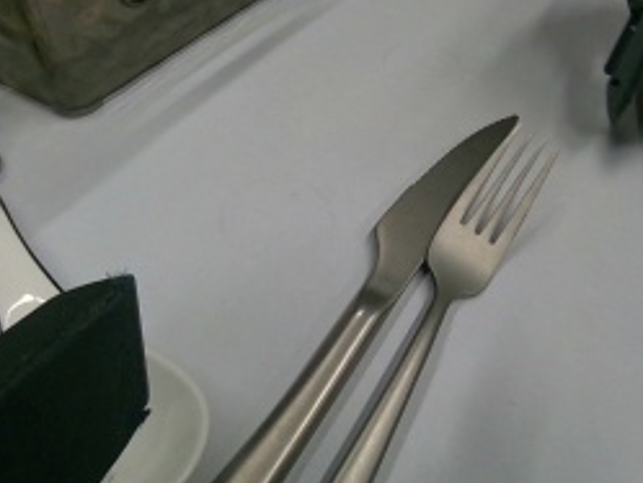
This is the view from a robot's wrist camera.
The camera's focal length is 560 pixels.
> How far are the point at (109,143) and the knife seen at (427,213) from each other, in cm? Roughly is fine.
12 cm
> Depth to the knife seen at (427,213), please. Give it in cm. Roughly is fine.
20 cm
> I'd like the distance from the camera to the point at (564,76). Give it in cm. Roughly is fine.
27 cm
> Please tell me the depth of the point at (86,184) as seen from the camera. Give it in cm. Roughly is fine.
20 cm
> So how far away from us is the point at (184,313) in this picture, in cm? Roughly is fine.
17 cm
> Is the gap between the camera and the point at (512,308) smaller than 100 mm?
No
